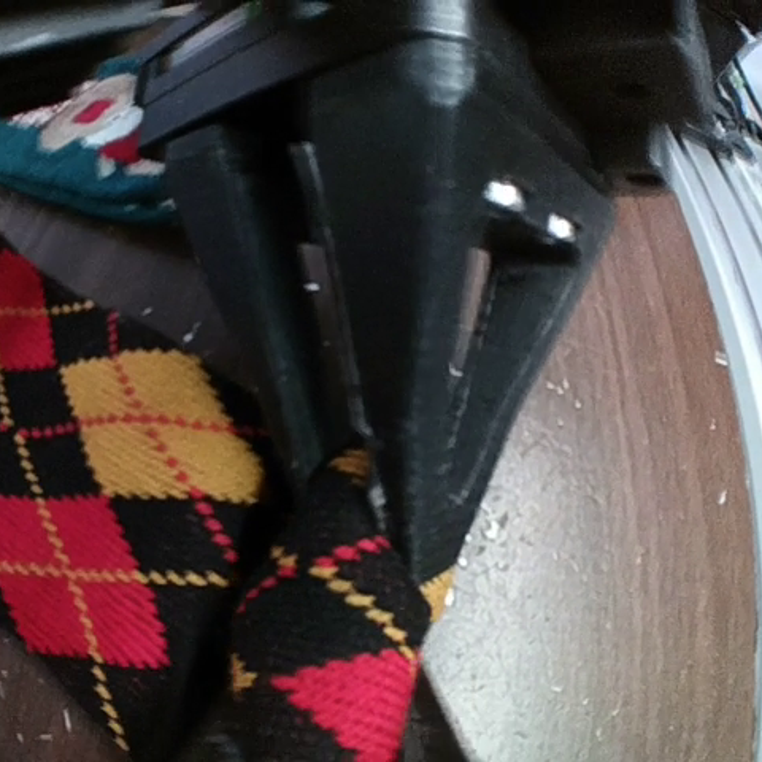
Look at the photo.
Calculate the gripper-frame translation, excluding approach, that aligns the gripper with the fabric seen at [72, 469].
Left: 0.056 m; up: 0.028 m.
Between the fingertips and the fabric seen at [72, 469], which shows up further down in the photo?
The fingertips.
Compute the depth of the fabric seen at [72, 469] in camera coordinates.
0.106 m.
